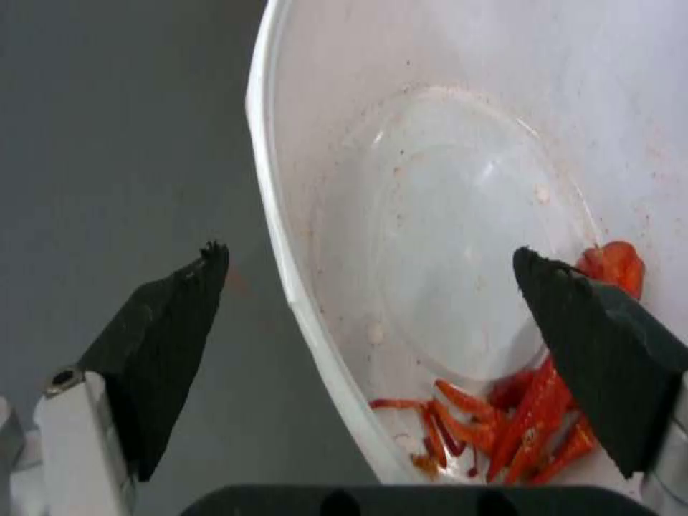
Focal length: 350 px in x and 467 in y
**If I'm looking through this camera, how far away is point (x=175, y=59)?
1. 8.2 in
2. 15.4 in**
1

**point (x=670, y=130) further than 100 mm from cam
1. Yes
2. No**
1

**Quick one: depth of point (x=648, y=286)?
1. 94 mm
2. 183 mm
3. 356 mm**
2

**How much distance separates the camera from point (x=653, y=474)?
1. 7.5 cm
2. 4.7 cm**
1

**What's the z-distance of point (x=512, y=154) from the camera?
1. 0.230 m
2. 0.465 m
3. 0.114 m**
1

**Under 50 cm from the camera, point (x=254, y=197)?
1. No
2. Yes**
2

